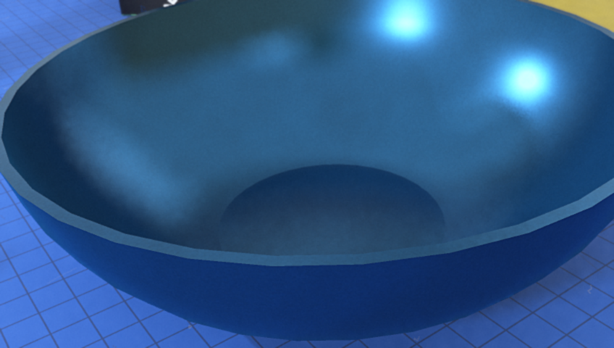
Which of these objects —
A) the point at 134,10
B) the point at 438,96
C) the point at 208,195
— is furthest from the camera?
the point at 134,10

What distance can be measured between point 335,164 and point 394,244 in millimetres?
54

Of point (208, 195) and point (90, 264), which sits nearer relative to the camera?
point (90, 264)

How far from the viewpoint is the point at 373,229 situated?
22.3cm

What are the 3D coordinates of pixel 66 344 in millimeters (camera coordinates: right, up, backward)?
(-66, -47, -191)

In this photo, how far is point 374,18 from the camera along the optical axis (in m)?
0.28

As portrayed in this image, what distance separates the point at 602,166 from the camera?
0.19m

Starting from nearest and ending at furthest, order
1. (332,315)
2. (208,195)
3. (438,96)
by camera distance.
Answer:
(332,315), (208,195), (438,96)

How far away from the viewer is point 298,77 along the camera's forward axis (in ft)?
0.92

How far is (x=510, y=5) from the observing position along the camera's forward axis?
0.816 feet

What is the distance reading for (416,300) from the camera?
133 millimetres

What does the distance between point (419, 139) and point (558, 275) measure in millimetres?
78

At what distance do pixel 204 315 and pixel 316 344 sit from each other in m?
0.05

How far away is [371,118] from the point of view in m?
0.27

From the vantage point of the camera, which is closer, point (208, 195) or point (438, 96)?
point (208, 195)

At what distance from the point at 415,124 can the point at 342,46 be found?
0.150ft

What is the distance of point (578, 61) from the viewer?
22.5 centimetres

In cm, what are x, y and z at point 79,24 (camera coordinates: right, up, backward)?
(-14.4, 9.5, -43.8)

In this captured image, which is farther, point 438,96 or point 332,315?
point 438,96

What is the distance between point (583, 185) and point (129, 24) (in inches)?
6.43

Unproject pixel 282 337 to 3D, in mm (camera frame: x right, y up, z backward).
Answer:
(-5, -36, -153)

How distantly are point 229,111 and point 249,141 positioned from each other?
1.5cm

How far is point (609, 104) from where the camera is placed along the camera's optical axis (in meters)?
0.21
